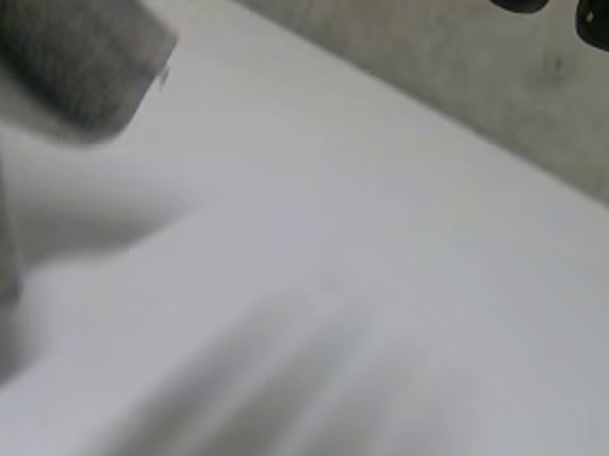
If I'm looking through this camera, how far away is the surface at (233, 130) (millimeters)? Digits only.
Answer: 498
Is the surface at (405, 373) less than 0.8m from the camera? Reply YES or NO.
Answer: YES
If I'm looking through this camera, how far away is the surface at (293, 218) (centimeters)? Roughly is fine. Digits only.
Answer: 43
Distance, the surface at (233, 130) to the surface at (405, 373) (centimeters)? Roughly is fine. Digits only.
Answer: 20
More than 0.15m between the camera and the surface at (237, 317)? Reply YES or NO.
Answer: YES
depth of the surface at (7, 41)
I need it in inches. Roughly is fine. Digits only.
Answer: 10
